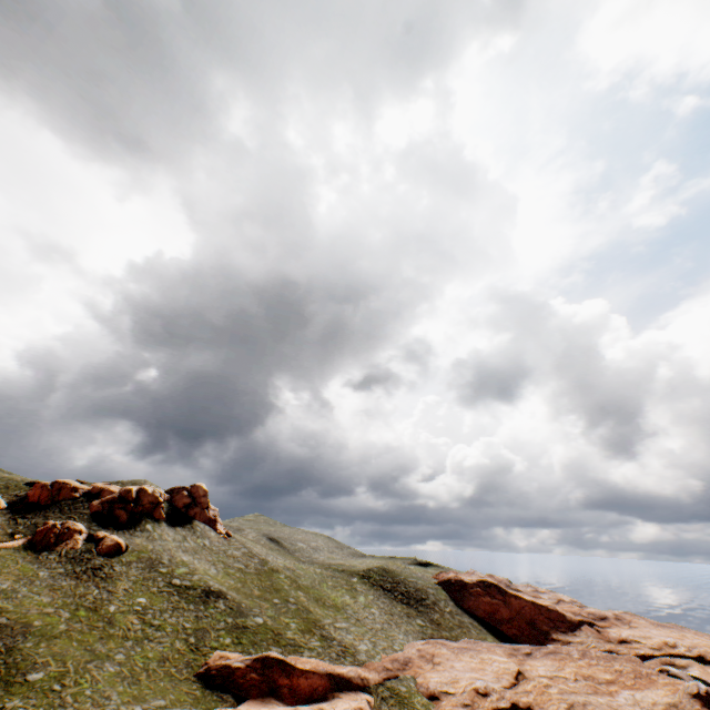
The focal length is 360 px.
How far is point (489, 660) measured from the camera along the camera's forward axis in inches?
1834

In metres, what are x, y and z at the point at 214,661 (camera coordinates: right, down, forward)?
(-14.60, 31.92, 36.94)

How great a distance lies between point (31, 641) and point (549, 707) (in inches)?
1937

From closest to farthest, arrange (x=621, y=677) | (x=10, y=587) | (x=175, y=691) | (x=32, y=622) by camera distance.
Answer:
(x=175, y=691), (x=32, y=622), (x=10, y=587), (x=621, y=677)

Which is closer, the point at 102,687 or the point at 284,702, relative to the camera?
the point at 102,687

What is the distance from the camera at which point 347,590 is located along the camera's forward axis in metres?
62.6

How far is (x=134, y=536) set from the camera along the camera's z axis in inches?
2201

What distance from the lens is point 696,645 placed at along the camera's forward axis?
60.9 meters

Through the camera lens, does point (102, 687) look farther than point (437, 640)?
No

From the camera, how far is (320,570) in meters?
68.7

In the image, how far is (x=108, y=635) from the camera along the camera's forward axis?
36500mm

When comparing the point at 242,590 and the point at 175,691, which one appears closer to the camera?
the point at 175,691

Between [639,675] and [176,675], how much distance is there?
5536 cm

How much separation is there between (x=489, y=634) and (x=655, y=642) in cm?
2806

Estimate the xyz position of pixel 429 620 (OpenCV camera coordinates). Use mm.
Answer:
(12327, 43737, 58438)

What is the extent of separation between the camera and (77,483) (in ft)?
206

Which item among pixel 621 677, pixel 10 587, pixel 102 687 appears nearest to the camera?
pixel 102 687

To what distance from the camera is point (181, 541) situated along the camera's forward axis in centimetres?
6025

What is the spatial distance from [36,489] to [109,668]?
43.3 m

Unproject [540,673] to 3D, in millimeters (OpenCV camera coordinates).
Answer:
(24225, 41581, 46281)

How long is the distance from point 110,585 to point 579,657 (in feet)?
208

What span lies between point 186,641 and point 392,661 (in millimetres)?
24432

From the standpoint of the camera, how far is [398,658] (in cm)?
4481
